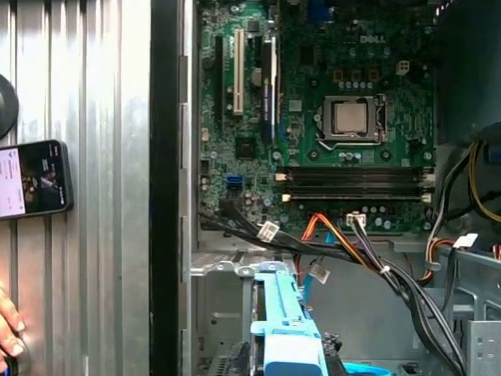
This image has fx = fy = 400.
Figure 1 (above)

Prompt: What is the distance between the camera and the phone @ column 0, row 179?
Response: 436 mm

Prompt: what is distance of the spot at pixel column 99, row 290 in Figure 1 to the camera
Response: 438 mm

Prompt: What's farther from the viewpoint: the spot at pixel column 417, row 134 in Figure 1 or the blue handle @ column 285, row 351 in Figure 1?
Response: the spot at pixel column 417, row 134 in Figure 1

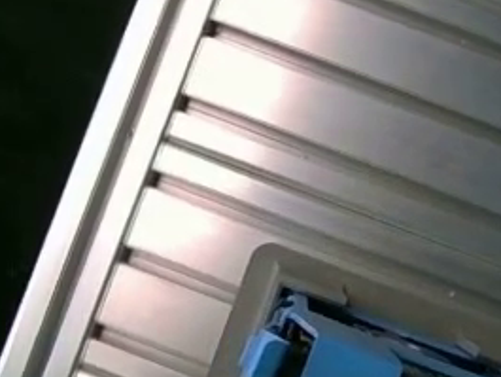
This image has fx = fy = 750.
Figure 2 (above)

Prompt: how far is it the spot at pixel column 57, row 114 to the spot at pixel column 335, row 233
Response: 897 mm

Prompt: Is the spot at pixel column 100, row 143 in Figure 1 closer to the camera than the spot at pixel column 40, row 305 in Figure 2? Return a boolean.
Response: false

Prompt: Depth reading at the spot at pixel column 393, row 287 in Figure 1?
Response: 347 mm

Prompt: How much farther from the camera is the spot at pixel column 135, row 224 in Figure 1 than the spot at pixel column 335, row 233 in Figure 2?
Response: 75 mm

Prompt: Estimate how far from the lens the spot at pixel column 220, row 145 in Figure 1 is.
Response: 418 mm

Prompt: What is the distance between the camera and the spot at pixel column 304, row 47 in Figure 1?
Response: 418 mm

